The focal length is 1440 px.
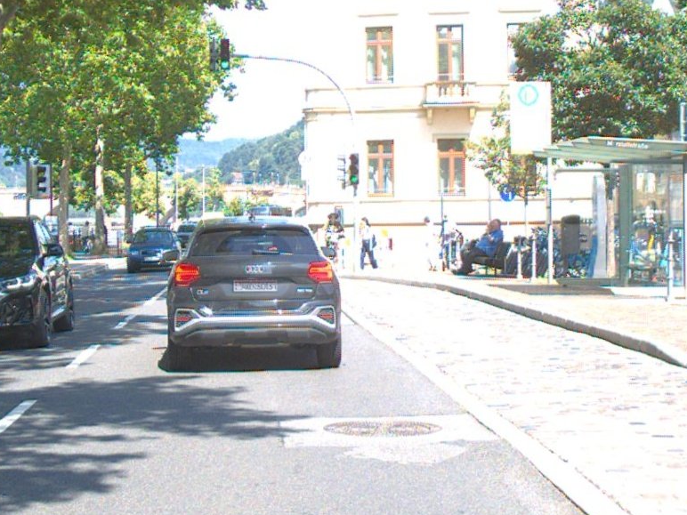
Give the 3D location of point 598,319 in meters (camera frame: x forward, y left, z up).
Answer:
(17.63, -3.08, -0.72)

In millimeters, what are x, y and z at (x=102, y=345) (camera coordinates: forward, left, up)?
(18123, 3050, -1063)

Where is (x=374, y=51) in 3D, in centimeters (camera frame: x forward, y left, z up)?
(5514, -117, 757)

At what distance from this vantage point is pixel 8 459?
9299 mm

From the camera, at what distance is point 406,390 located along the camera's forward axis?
495 inches

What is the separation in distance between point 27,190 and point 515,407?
31561 millimetres

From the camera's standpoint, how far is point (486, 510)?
24.4 feet

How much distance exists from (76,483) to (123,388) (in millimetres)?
4743

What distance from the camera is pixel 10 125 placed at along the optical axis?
61748mm

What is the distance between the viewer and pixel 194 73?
193 feet

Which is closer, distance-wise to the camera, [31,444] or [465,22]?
[31,444]

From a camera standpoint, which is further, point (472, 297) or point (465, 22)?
point (465, 22)

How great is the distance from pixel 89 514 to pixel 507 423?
368 centimetres

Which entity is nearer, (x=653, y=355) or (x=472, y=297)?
(x=653, y=355)

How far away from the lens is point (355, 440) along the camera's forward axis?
967 cm

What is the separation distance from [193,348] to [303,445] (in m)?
4.58

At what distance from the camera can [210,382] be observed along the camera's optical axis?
13491 mm

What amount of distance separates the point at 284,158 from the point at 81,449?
4539cm

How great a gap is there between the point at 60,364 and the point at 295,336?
333cm

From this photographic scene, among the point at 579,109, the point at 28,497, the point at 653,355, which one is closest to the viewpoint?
the point at 28,497

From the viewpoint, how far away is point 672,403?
11168mm

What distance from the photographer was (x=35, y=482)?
838cm

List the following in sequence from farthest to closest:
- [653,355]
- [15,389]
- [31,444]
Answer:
[653,355] > [15,389] > [31,444]
